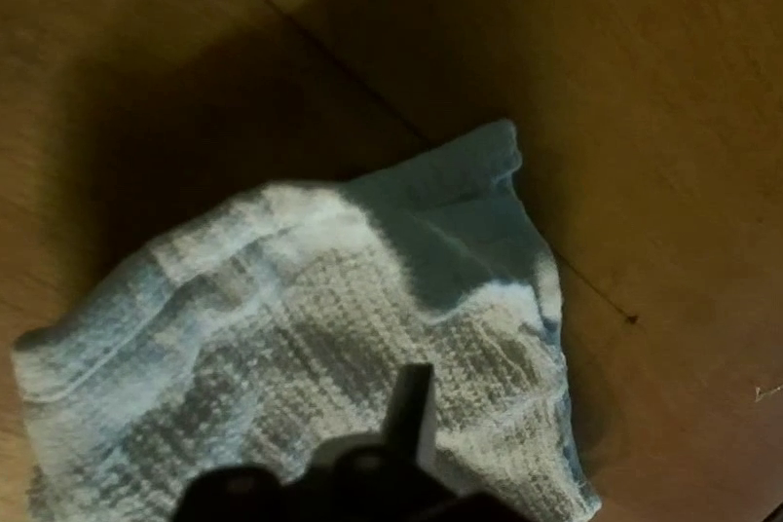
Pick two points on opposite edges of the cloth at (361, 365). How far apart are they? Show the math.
Real size ≈ 15.6 cm
Edge pixels: (29, 436), (559, 323)
Apparent size = sqrt((559 - 29)^2 + (436 - 323)^2) = 542 px
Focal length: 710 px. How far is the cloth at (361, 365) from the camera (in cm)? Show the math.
Depth = focal length * real size / apparent size = 710 * 15.6 / 542 = 20.4 cm
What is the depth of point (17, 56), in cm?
15.6
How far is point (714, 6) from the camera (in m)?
0.226
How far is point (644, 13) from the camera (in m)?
0.217
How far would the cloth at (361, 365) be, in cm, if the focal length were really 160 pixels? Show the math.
Depth = focal length * real size / apparent size = 160 * 15.6 / 542 = 4.6 cm
